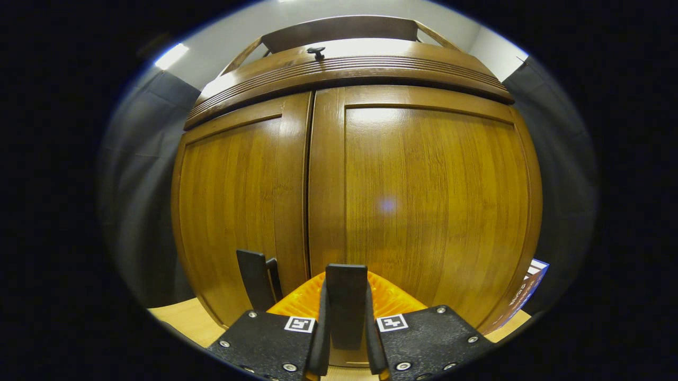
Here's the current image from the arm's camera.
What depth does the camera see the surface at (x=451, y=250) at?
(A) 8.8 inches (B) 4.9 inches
B
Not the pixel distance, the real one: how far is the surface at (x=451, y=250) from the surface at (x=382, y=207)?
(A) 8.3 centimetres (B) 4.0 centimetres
A
